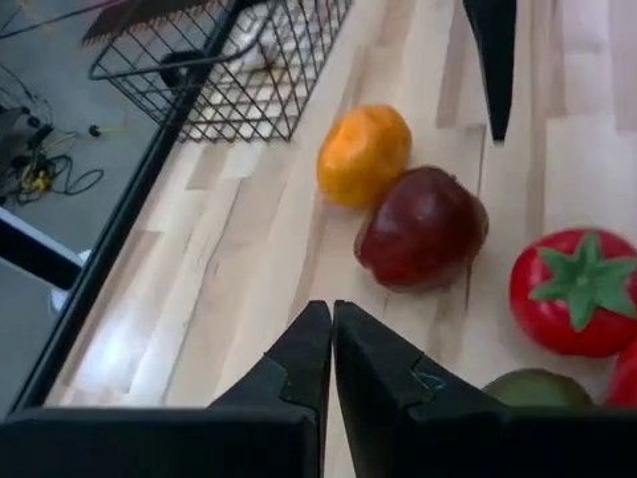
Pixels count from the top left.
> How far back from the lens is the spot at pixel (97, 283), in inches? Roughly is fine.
17
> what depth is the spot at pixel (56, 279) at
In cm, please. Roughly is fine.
165
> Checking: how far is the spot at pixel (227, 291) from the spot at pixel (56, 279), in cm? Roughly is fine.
161
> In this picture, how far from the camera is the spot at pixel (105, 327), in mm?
408
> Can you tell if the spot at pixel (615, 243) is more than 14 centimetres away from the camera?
Yep
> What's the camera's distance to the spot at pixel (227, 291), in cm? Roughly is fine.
38
